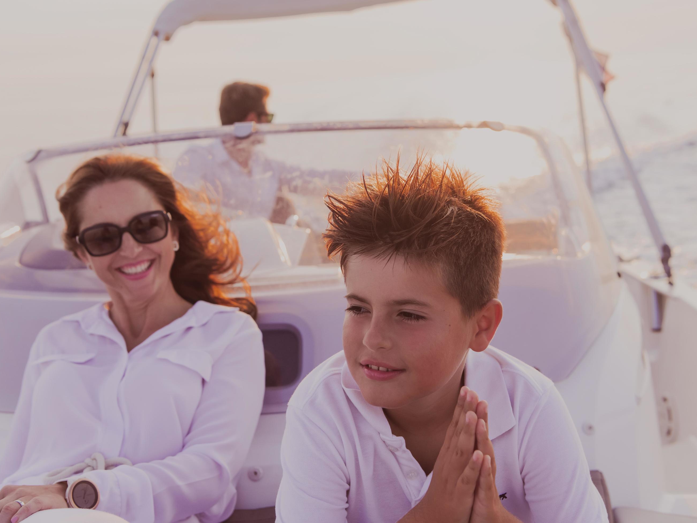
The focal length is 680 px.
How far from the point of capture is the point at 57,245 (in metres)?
2.03

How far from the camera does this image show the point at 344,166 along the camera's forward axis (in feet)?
6.95

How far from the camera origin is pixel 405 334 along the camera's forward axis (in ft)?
3.23

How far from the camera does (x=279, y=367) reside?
1.75 meters

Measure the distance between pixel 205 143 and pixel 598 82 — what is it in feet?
4.78

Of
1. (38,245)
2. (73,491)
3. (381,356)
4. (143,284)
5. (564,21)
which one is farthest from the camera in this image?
(564,21)

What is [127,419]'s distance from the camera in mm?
1462

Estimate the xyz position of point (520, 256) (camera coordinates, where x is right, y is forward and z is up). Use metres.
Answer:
(0.47, 1.86, 0.01)

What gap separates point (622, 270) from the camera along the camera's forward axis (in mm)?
3171

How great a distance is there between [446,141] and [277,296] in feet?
2.46

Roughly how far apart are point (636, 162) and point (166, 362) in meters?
11.0

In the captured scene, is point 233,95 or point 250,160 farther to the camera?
point 233,95

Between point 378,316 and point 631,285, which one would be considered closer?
point 378,316

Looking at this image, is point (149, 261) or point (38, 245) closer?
point (149, 261)

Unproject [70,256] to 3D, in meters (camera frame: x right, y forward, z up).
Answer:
(-0.81, 1.97, 0.02)

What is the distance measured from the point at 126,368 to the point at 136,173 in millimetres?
462

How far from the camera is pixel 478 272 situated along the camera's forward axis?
3.44 feet

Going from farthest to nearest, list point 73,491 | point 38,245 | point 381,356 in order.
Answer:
point 38,245
point 73,491
point 381,356

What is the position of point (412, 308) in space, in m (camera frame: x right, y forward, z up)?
(0.09, 0.99, -0.07)

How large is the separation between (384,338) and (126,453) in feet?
2.48

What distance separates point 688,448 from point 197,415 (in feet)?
6.53

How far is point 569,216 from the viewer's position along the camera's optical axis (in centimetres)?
198

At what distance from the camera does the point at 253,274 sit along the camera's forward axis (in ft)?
6.37
